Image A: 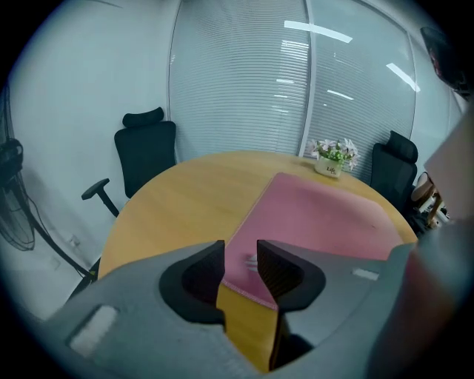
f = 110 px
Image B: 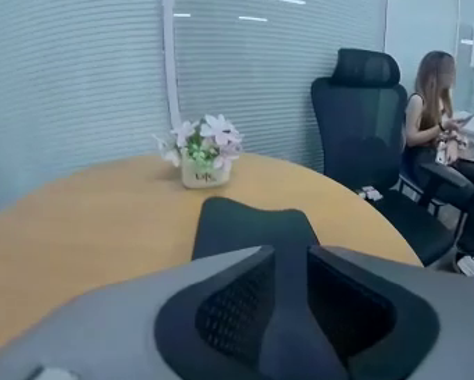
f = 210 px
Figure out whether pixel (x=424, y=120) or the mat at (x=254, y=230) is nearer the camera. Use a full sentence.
In the comparison between the mat at (x=254, y=230) and pixel (x=424, y=120), the closer to the camera is the mat at (x=254, y=230).
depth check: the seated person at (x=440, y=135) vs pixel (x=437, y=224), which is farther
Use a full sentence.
Of the seated person at (x=440, y=135) and pixel (x=437, y=224), the more remote from the camera is the seated person at (x=440, y=135).
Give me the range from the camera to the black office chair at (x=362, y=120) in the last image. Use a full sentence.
Measured from the camera, the black office chair at (x=362, y=120) in the last image is 81.3 centimeters away.
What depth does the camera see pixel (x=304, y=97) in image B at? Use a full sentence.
Pixel (x=304, y=97) in image B appears at a camera distance of 85.2 centimeters.
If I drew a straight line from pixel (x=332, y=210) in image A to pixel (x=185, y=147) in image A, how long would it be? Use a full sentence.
The distance of pixel (x=332, y=210) in image A from pixel (x=185, y=147) in image A is about 111.2 centimeters.
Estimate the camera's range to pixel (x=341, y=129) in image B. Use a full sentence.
The distance from the camera to pixel (x=341, y=129) in image B is 83.3 centimeters.
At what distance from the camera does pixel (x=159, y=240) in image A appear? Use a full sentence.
The distance between the lens and pixel (x=159, y=240) in image A is 15.8 centimeters.
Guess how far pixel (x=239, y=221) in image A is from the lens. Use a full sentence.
In camera coordinates, pixel (x=239, y=221) in image A has a depth of 21.3 centimeters.
